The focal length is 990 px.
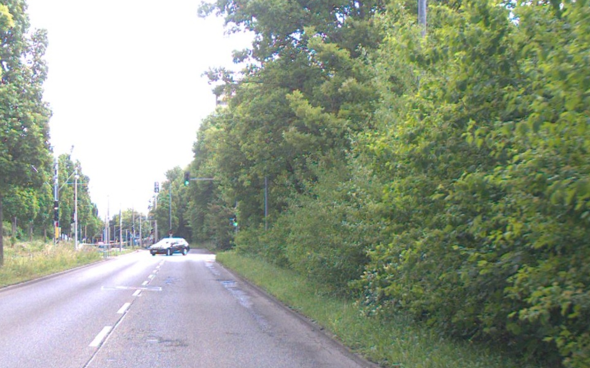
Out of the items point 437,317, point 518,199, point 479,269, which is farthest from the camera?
point 437,317

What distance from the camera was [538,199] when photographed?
7.10 m

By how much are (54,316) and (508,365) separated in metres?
11.2

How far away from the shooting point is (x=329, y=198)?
20850 millimetres

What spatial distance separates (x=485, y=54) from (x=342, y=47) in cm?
1815

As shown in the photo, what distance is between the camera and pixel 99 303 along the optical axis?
2279cm

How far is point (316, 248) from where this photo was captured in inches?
911

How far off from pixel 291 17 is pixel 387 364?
16967 mm

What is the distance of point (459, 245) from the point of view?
29.3ft

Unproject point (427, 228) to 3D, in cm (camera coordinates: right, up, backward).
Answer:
(153, -50, -1167)

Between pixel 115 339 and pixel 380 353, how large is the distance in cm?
484

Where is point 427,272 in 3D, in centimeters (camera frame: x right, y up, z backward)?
(152, -98, -1155)

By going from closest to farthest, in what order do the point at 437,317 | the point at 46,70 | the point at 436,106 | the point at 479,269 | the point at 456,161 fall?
1. the point at 479,269
2. the point at 456,161
3. the point at 437,317
4. the point at 436,106
5. the point at 46,70

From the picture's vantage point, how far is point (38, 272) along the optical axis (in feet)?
120

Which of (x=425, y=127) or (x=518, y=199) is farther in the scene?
(x=425, y=127)

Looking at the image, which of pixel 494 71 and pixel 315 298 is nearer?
pixel 494 71

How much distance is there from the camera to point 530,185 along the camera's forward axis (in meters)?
6.83

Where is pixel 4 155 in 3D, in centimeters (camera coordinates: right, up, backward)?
(-938, 88, -3143)

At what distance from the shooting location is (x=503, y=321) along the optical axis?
9246 millimetres

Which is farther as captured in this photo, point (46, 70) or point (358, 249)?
point (46, 70)

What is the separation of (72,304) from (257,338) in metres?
8.52

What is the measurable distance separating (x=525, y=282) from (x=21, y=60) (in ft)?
91.7

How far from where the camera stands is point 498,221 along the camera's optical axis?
8.57 meters
